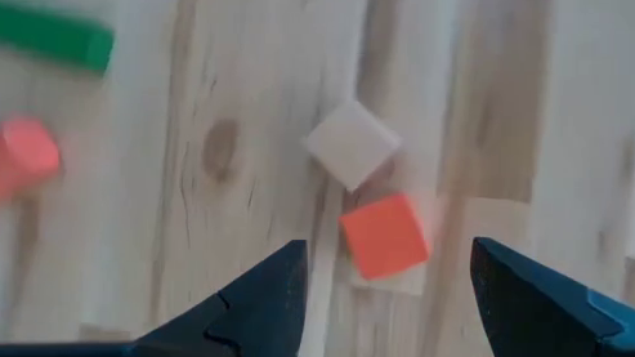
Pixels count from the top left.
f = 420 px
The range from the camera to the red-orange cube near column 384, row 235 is 17.0 cm.
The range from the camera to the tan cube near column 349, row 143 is 17.6 cm.
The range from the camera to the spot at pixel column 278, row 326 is 7.9 cm.
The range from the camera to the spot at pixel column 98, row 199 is 23.3 cm.
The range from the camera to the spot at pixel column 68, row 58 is 22.3 cm.
